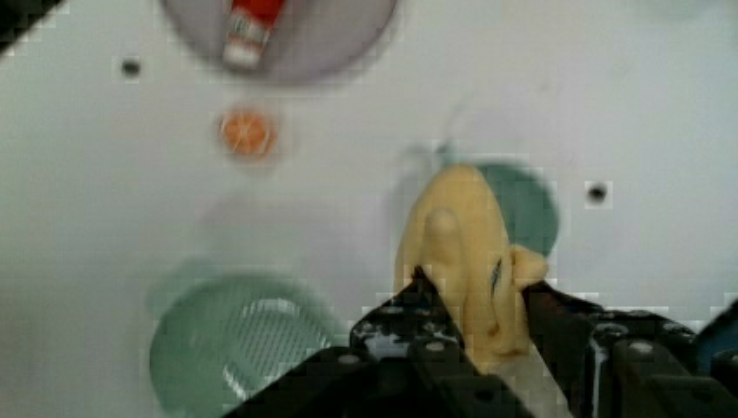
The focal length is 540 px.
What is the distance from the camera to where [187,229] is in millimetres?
566

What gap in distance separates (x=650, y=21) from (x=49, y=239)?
67.4cm

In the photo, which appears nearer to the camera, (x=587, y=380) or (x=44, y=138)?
(x=587, y=380)

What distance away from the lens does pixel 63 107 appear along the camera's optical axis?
571 millimetres

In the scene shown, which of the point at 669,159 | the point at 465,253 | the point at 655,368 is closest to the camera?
the point at 655,368

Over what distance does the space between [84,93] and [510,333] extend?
1.860ft

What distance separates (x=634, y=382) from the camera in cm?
10.6

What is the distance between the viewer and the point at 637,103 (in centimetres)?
56.2

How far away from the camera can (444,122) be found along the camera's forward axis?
0.569 metres

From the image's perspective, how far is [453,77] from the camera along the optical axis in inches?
22.59

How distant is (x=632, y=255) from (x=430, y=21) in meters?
0.323

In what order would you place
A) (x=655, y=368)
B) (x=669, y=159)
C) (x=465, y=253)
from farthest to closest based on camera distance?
(x=669, y=159) → (x=465, y=253) → (x=655, y=368)

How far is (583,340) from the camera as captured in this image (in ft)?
0.430

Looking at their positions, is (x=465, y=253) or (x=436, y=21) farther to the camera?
(x=436, y=21)

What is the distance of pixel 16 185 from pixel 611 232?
2.051 ft

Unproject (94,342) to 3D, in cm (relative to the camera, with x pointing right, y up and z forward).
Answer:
(-29.7, -14.6, 56.3)

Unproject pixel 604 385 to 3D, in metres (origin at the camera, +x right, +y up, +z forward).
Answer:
(0.051, -0.041, 0.122)

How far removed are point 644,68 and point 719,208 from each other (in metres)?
0.162

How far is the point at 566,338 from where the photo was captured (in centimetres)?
14.2

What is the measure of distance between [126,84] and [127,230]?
15.5 centimetres

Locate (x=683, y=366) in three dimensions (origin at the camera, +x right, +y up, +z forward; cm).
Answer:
(6.0, -3.2, 10.6)

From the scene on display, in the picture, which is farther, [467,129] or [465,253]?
[467,129]

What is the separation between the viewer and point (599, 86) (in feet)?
1.855
